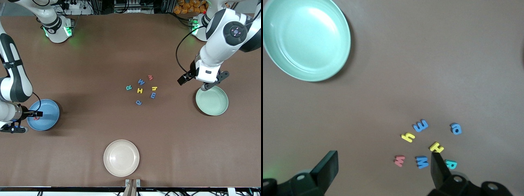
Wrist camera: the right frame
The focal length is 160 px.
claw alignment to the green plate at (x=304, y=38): 8.2 inches to the left, 7.4 inches up
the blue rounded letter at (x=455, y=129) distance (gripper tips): 13.7 inches
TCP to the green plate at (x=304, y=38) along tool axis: 9.0 inches
